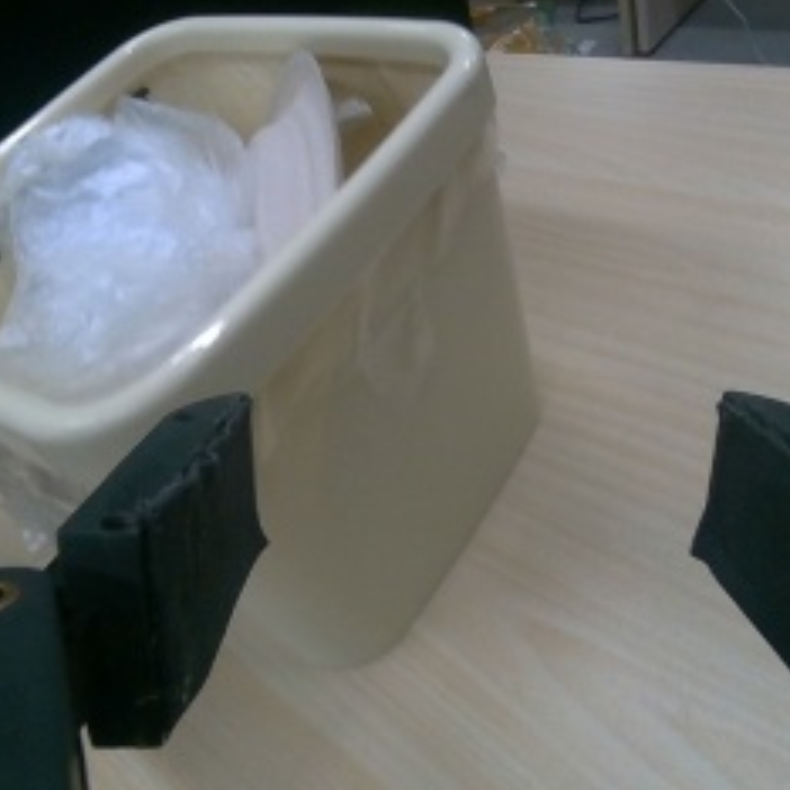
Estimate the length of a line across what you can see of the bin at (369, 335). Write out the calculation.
Actual span ≈ 17.7 cm
Edge pixels: (27, 536), (495, 132)
Apparent span = √((495 − 27)² + (536 − 132)²) = 618 px
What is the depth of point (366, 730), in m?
0.235
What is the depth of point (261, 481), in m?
0.172
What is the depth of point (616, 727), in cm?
21.5
